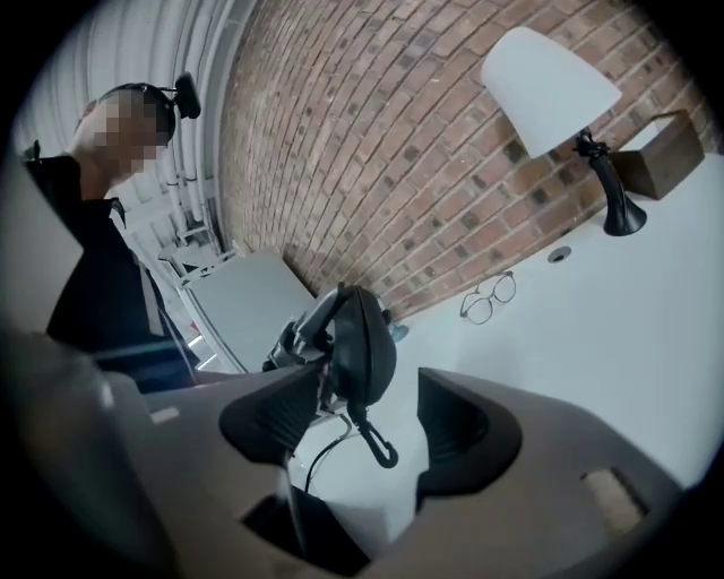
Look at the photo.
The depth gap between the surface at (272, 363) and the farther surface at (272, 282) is 616 millimeters.
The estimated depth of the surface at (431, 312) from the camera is 562 millimeters.
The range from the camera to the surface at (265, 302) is 773 millimeters.
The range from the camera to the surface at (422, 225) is 477 millimeters.
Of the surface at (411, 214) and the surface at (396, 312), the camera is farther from the surface at (396, 312).
